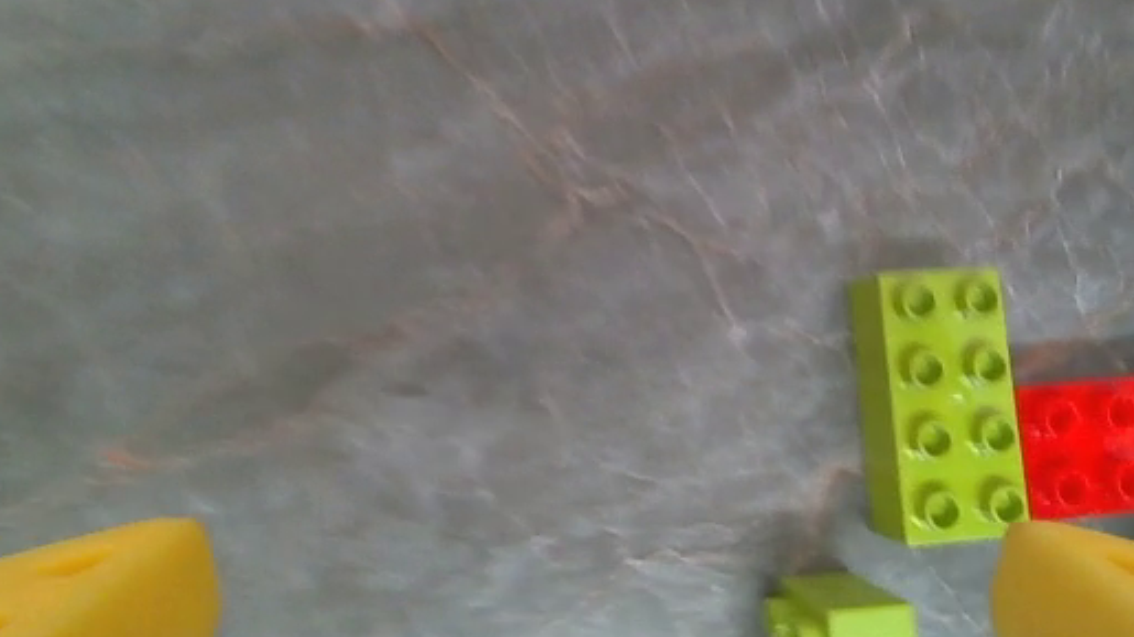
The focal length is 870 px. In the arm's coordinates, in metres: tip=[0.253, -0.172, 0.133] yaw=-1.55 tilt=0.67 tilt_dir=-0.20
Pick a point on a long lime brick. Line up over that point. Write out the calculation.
Long lime brick: pixel (936, 402)
Spot straight below the gripper: (524, 484)
Error right in the picture ≈ 0.096 m
Error up in the picture ≈ 0.018 m
Picture right, in the arm's axes = (cos(yaw), sin(yaw)) = (cos(-1.55), sin(-1.55)) = (0.021, -1.000)
Picture up, in the arm's axes = (-sin(yaw), cos(yaw)) = (1.000, 0.021)
Move = error right × picture right + error up × picture up = 0.096 × (0.021, -1.000) + 0.018 × (1.000, 0.021) = (0.020, -0.096) m
Goal = tip + move = (0.253, -0.172) + (0.020, -0.096) = (0.273, -0.268) m
Distance to move = √(0.020² + (-0.096)²) = 0.098 m
Lined up to begin with (within 0.02 m)? 0.098 ≥ 0.02, so no
